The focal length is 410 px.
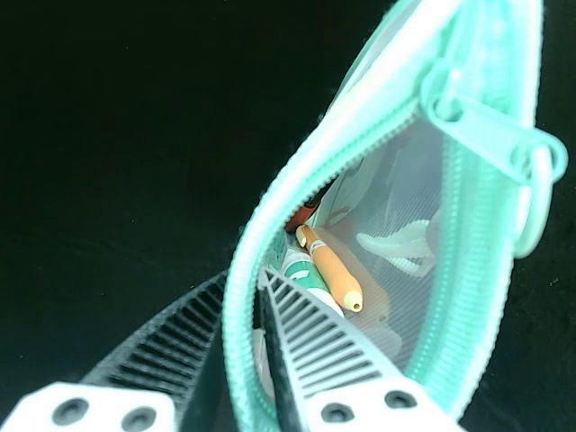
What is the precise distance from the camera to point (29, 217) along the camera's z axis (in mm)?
231

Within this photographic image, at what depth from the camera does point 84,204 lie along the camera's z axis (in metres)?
0.230

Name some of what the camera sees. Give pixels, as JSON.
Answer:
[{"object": "mint mesh pouch", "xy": [468, 271]}, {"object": "orange pen", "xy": [332, 271]}]

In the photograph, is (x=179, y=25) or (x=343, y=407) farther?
(x=179, y=25)

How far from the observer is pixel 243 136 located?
8.90 inches

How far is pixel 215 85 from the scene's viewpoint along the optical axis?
0.223 metres

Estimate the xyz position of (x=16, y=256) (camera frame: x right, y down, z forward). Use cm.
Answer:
(-14.9, 2.5, 23.3)

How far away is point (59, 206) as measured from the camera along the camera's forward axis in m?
0.230

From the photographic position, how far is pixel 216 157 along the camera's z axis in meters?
0.227

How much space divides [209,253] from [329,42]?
5.24 inches

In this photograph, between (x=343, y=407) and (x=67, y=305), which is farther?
(x=67, y=305)

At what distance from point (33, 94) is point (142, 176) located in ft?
0.238

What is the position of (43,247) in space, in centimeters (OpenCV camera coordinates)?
(-13.3, 2.1, 23.3)

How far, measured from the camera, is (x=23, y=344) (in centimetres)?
23.8

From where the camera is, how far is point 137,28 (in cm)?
22.0

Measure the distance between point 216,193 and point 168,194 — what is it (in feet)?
0.088

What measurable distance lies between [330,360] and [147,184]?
0.561ft

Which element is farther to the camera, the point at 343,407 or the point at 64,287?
the point at 64,287
